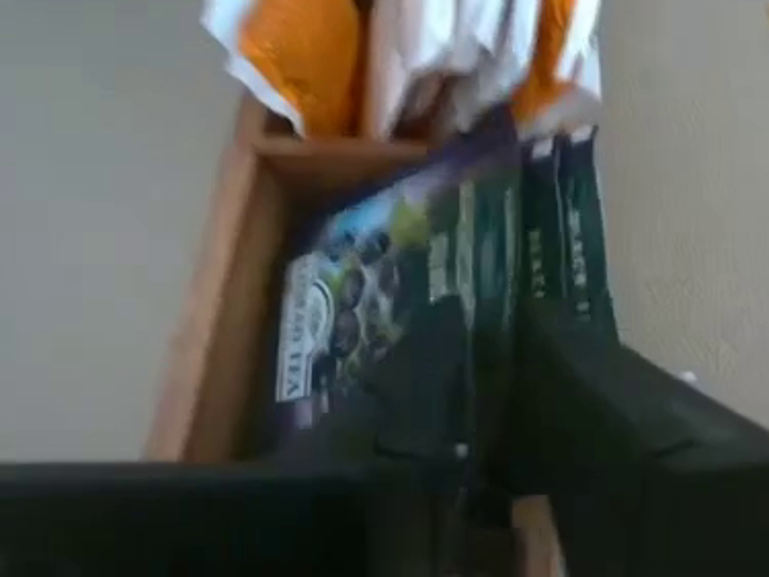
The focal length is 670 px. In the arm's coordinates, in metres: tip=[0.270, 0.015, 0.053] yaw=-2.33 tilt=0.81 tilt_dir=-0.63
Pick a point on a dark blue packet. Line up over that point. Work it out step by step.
Dark blue packet: at (400, 300)
Spot straight below the gripper: (503, 324)
Gap right in the image ~ -0.019 m
Gap up in the image ~ 0.007 m
Image right, in the arm's axes = (cos(yaw), sin(yaw)) = (cos(-2.33), sin(-2.33)) = (-0.688, -0.725)
Image up, in the arm's axes = (-sin(yaw), cos(yaw)) = (0.725, -0.688)
Move = gap right * image right + gap up * image up = -0.019 * (-0.688, -0.725) + 0.007 * (0.725, -0.688) = (0.018, 0.009) m
Target = tip + move = (0.270, 0.015) + (0.018, 0.009) = (0.288, 0.024) m
Distance to move = sqrt(0.018**2 + 0.009**2) = 0.02012 m
Already lined up (within 0.02 m)? 0.02012 >= 0.02, so no
